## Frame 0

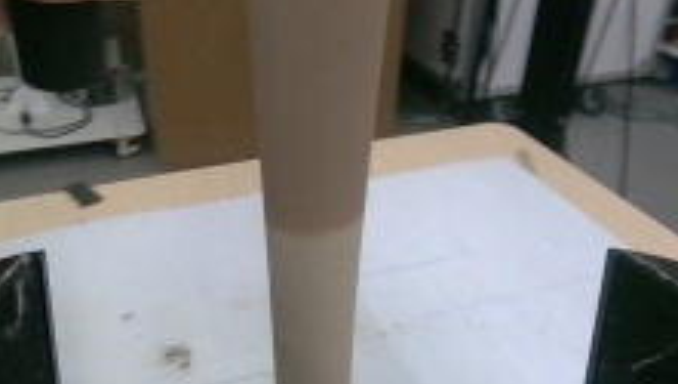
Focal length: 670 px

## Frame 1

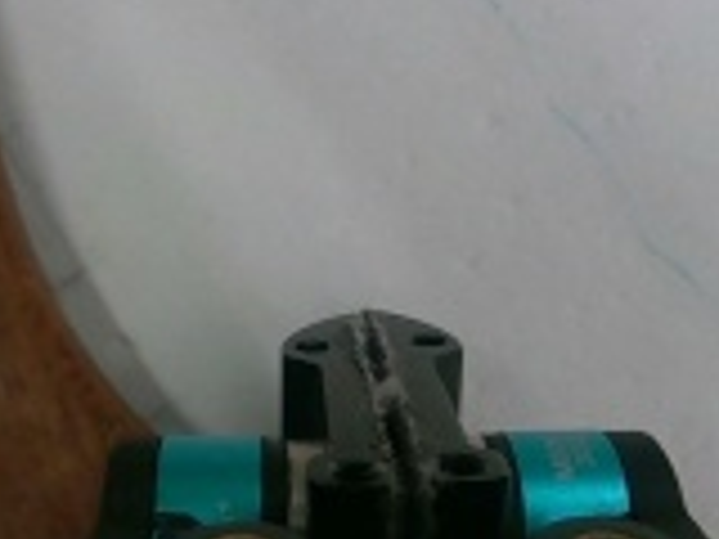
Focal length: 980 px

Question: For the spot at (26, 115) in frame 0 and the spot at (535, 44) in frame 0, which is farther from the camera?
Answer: the spot at (26, 115) in frame 0

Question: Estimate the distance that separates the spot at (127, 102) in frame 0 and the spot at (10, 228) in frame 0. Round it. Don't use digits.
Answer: six feet

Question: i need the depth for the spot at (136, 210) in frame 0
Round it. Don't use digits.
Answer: two feet

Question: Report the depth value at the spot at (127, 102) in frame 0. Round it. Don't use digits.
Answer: seven feet

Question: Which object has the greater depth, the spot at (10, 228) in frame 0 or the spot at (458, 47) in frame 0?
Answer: the spot at (458, 47) in frame 0

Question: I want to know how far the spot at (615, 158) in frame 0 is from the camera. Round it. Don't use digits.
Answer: seven feet

